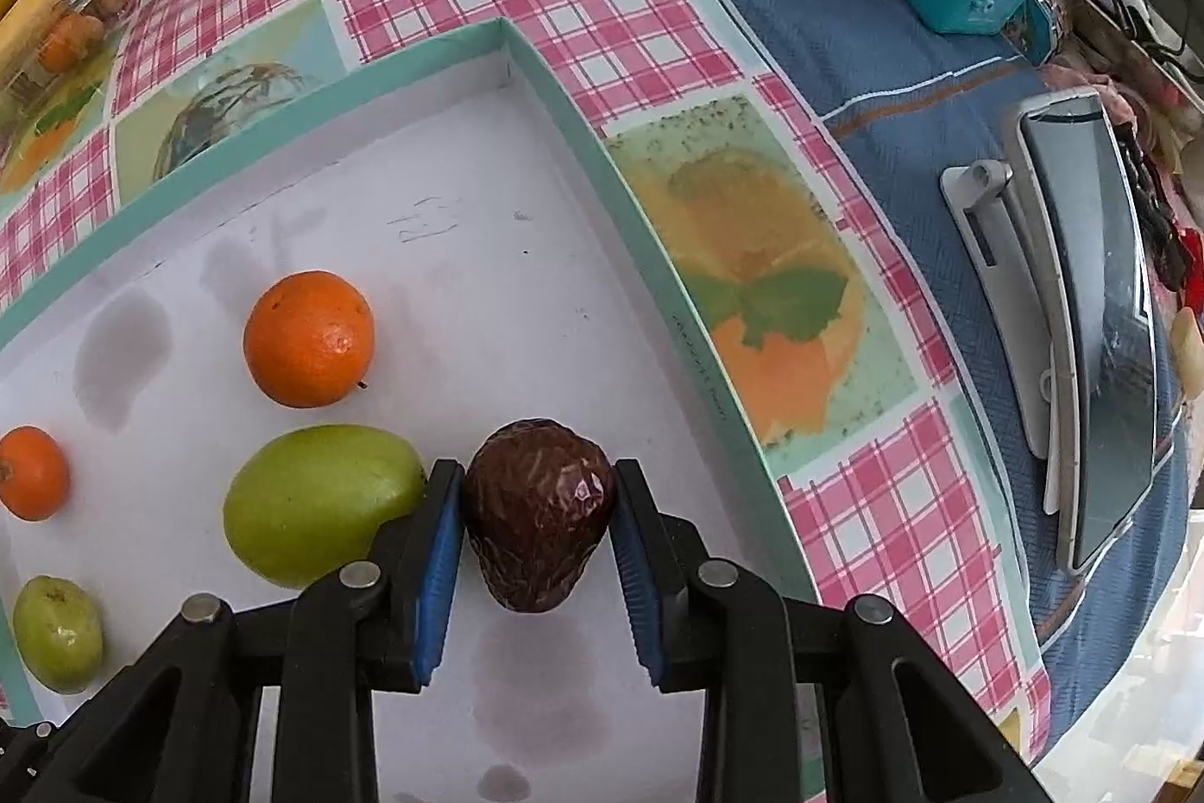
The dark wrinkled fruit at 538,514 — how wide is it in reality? ~31 millimetres
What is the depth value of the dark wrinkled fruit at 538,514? ~100 millimetres
